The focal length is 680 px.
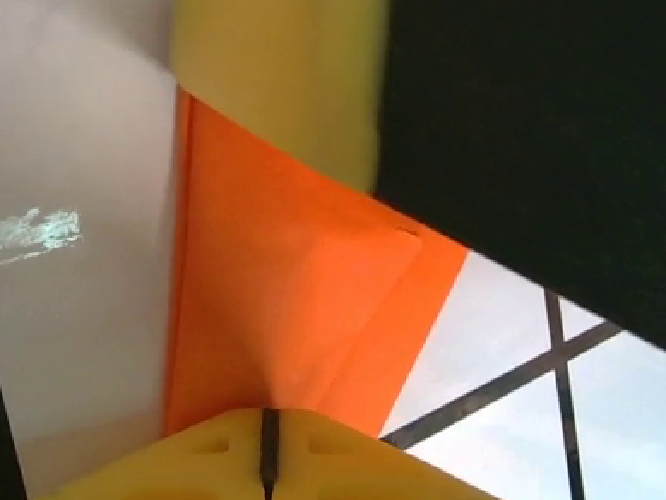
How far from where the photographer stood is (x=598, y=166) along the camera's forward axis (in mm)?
49

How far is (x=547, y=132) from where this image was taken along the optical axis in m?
0.050

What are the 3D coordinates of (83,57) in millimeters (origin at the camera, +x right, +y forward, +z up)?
(-30, 78, 23)

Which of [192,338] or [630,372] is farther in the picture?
[630,372]

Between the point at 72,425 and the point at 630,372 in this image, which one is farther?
the point at 630,372

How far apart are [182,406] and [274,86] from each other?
0.155 feet

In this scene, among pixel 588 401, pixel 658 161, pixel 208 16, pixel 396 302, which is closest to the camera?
pixel 658 161

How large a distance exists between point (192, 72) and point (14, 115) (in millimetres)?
21

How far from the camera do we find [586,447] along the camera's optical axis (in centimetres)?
14.5

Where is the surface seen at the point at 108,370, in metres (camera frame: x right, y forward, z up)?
(-0.028, 0.084, -0.015)

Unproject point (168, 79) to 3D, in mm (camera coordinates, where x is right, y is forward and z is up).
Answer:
(-21, 85, 22)

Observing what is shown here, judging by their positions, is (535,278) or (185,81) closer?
(535,278)

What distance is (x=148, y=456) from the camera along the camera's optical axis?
7.7cm

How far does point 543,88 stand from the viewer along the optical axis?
4.9cm

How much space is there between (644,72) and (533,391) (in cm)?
9.6

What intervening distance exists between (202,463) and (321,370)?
0.027m

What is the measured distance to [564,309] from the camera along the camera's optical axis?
138 millimetres

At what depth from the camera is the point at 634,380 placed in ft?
0.503

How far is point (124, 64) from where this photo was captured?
0.082m

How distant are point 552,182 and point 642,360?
4.71 inches

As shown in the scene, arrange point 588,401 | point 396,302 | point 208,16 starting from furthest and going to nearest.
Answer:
point 588,401, point 396,302, point 208,16

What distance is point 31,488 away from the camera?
0.260ft

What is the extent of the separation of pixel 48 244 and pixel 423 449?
0.071m
